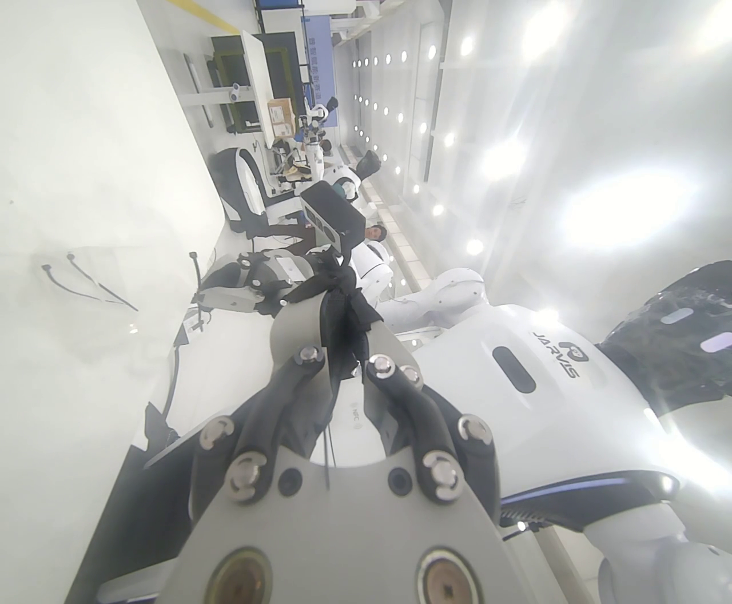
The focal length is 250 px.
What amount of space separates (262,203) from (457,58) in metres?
4.79

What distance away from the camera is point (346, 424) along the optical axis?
0.36 meters

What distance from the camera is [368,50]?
552.5 cm

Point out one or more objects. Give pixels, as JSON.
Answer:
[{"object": "thin black strand", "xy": [326, 442]}]

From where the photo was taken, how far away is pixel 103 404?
10.51 inches

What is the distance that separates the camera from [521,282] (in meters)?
4.20

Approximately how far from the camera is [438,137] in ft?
17.38

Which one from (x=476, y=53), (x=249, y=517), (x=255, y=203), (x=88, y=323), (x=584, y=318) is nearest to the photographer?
(x=249, y=517)

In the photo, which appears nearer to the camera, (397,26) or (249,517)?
(249,517)

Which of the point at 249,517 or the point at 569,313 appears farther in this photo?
the point at 569,313

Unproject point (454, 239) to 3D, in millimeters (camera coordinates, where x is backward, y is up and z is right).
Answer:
(-5279, 1256, 2117)

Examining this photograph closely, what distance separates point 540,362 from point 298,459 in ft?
1.20

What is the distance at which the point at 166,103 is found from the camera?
1.529 feet

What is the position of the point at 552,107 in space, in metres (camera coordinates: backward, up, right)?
(-3.326, 2.512, 2.607)

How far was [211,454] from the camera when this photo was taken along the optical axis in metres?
0.07

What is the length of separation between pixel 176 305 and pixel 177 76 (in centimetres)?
241.1

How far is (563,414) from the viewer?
29.1 cm

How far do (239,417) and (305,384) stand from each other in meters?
0.02
